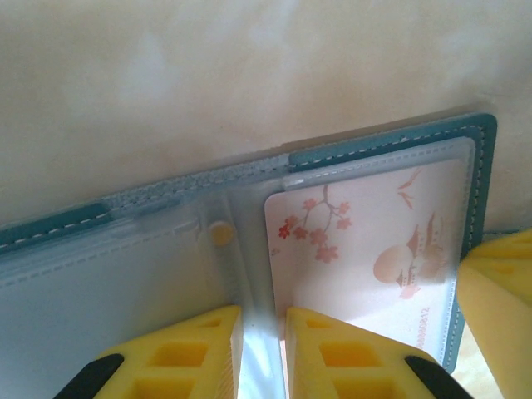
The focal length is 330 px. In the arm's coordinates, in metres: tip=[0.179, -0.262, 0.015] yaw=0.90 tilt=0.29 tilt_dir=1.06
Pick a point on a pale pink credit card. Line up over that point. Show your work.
Pale pink credit card: pixel (366, 241)
Going straight down, the gripper lands at: (263, 321)
Offset right in the image ≈ 0.030 m
Offset up in the image ≈ 0.022 m
Image right, in the arm's axes = (cos(yaw), sin(yaw)) = (cos(0.90), sin(0.90)) = (0.622, 0.783)
Image up, in the arm's axes = (-sin(yaw), cos(yaw)) = (-0.783, 0.622)
Move = offset right · image right + offset up · image up = 0.030 · (0.622, 0.783) + 0.022 · (-0.783, 0.622) = (0.001, 0.037) m
New position = tip + move = (0.179, -0.262) + (0.001, 0.037) = (0.180, -0.225) m
Length of the move = √(0.001² + 0.037²) = 0.037 m
Lined up to begin with (within 0.02 m)? 0.037 ≥ 0.02, so no
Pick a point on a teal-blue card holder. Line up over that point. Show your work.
Teal-blue card holder: pixel (391, 140)
Going straight down, the gripper lands at: (263, 321)
Offset right in the image ≈ 0.034 m
Offset up in the image ≈ 0.051 m
Image right, in the arm's axes = (cos(yaw), sin(yaw)) = (cos(0.90), sin(0.90)) = (0.622, 0.783)
Image up, in the arm's axes = (-sin(yaw), cos(yaw)) = (-0.783, 0.622)
Move = offset right · image right + offset up · image up = 0.034 · (0.622, 0.783) + 0.051 · (-0.783, 0.622) = (-0.019, 0.058) m
New position = tip + move = (0.179, -0.262) + (-0.019, 0.058) = (0.160, -0.204) m
Length of the move = √((-0.019)² + 0.058²) = 0.061 m
Lined up to begin with (within 0.02 m)? 0.061 ≥ 0.02, so no
